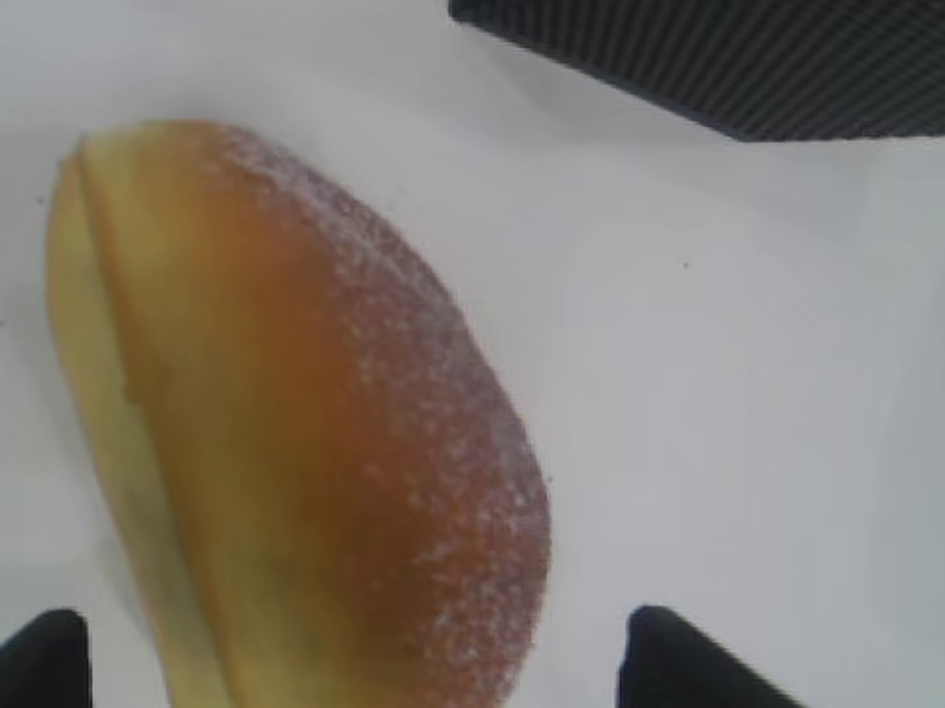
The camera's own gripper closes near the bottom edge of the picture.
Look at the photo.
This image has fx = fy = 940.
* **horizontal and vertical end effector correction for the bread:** Left: 0.005 metres, up: 0.028 metres.
